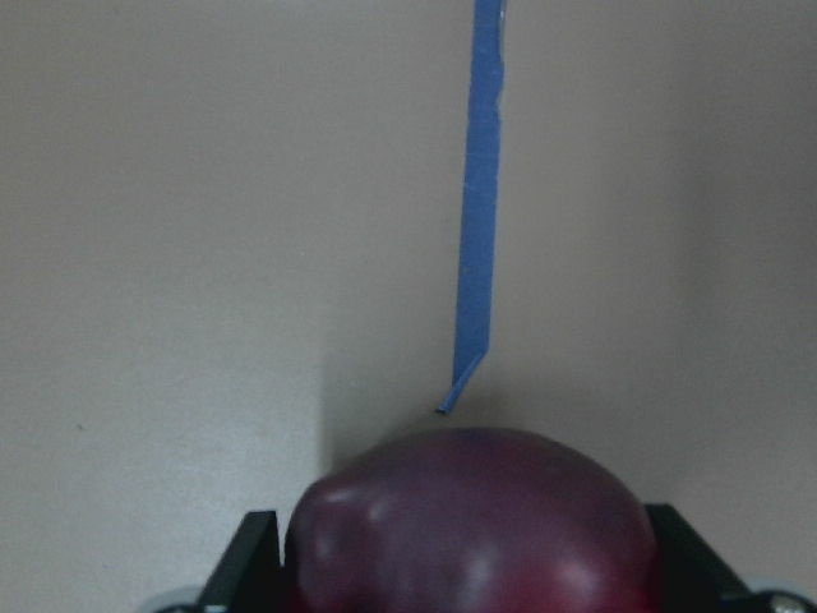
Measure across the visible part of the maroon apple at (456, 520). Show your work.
True span ≈ 8.3 cm
Edge pixels: (291, 520), (647, 520)
Span in pixels = 647 - 291 = 356 px
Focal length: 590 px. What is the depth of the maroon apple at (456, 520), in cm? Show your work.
Depth = focal length × true span / span in pixels = 590 × 8.3 / 356 = 13.8 cm
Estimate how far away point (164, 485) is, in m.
0.17
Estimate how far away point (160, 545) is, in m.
0.17
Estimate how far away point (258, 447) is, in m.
0.17
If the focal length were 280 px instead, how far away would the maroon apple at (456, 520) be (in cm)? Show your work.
Depth = focal length × true span / span in pixels = 280 × 8.3 / 356 = 6.5 cm
